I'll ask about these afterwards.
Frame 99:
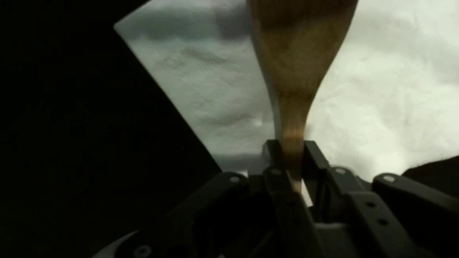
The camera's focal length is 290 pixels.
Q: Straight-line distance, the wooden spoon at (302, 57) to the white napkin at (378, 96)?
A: about 5.9 cm
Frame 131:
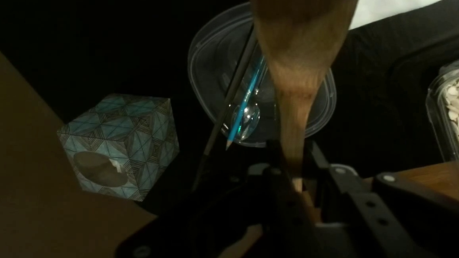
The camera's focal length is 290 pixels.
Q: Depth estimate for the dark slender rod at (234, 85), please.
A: about 33.3 cm
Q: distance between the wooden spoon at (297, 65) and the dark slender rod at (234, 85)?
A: about 19.9 cm
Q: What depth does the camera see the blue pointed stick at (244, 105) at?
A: about 36.2 cm
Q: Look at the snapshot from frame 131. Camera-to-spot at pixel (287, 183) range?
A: about 11.5 cm
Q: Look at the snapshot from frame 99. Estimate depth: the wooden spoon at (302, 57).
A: about 13.4 cm
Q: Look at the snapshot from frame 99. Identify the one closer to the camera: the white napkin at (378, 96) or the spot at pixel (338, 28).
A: the spot at pixel (338, 28)
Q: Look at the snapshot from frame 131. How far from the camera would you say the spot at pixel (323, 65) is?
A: about 13.4 cm
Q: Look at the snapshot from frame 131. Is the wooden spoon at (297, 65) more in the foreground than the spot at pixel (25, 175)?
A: yes
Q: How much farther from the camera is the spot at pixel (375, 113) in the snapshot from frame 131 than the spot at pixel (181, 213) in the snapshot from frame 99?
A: 29.6 cm
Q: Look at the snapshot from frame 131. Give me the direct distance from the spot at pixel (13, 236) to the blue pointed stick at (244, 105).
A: about 45.1 cm
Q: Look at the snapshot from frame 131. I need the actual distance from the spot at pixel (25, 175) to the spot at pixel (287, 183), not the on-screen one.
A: about 57.3 cm
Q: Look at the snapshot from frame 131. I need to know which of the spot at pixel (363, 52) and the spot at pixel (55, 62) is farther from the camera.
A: the spot at pixel (55, 62)
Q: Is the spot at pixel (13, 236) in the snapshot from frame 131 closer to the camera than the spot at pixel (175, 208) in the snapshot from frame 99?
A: no
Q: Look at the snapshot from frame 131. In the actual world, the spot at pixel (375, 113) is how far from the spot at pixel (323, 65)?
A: about 30.5 cm
